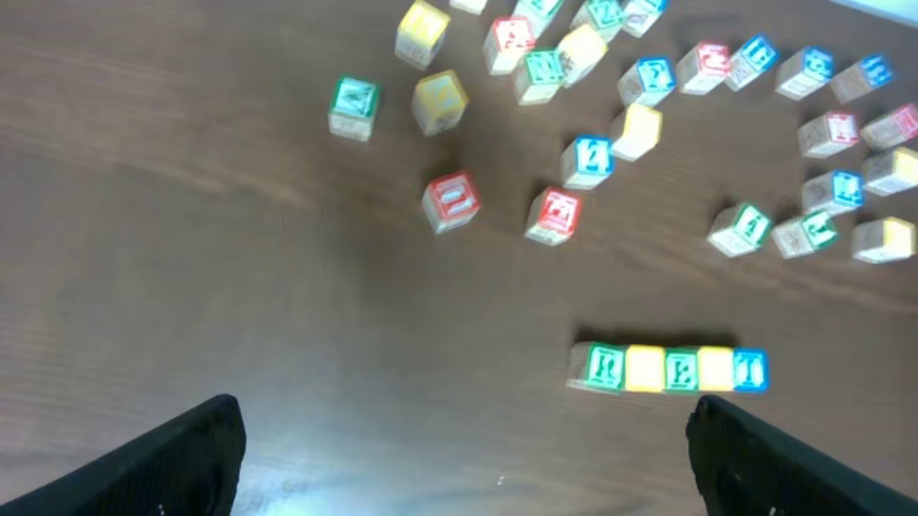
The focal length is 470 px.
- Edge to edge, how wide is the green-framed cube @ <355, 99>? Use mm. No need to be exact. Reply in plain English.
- 31 mm
